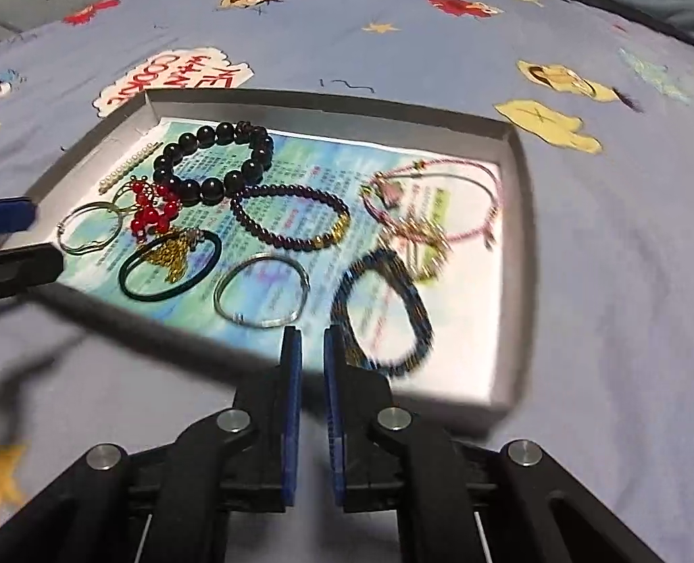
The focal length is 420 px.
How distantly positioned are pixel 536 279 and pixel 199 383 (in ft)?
0.499

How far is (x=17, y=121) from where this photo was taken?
314 mm

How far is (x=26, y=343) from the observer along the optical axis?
17.3 cm

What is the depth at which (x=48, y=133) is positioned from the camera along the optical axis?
0.984 feet

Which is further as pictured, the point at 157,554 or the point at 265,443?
the point at 265,443

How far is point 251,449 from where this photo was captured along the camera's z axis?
7.6 centimetres

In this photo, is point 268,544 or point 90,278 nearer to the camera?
point 268,544

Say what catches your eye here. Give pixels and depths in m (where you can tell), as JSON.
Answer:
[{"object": "thin silver bangle", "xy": [263, 290]}, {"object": "big black bead bracelet", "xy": [212, 165]}, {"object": "dark hair tie", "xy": [171, 273]}, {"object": "dark blue braided bracelet", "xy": [384, 314]}, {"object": "shallow grey tray", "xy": [513, 283], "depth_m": 0.193}]

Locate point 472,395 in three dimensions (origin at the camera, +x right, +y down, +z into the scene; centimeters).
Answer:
(5.4, 5.0, 17.0)

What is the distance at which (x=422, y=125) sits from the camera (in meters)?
0.262

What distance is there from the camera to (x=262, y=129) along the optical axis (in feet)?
0.908

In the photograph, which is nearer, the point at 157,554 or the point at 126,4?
the point at 157,554

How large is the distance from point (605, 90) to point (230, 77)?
42.3cm

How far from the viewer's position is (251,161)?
0.833 feet

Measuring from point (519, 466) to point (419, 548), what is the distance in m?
0.027

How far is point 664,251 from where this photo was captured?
223 millimetres

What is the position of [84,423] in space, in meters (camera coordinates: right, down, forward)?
(-0.115, 0.068, 0.152)

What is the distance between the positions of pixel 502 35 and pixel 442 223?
41.0cm
